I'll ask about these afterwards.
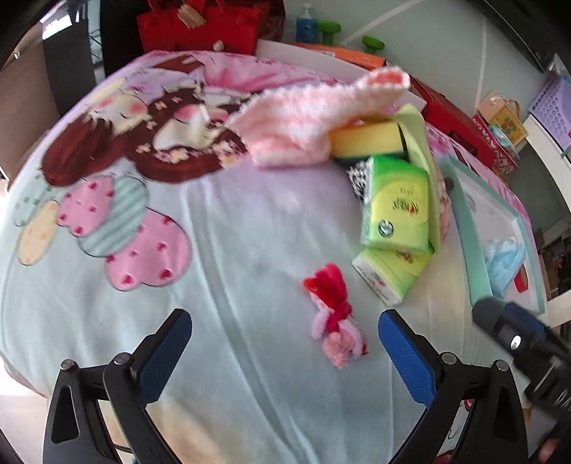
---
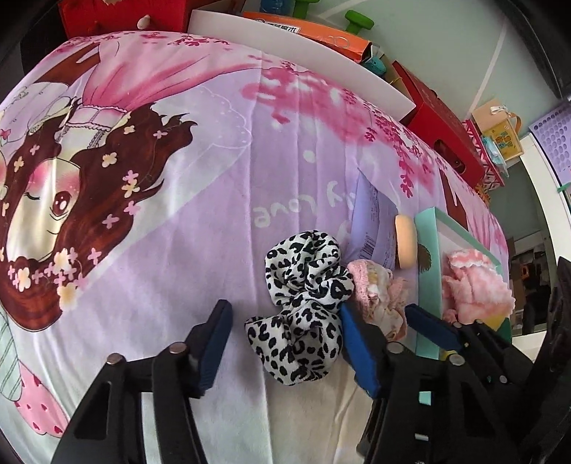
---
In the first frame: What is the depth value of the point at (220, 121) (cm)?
21.1
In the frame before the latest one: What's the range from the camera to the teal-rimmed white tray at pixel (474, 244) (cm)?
19.0
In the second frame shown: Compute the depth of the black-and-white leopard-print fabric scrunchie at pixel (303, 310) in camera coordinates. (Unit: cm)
10.5
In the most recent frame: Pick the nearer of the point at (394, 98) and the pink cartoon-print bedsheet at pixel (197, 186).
pink cartoon-print bedsheet at pixel (197, 186)
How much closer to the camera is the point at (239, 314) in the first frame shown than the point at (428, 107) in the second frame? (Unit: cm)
21.5
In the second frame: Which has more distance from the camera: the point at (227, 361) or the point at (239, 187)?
point at (239, 187)
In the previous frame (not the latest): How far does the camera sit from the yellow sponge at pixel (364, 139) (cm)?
16.5
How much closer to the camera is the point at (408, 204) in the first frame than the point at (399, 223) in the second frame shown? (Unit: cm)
3.5
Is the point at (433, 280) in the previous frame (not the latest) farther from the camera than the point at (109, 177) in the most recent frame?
Yep
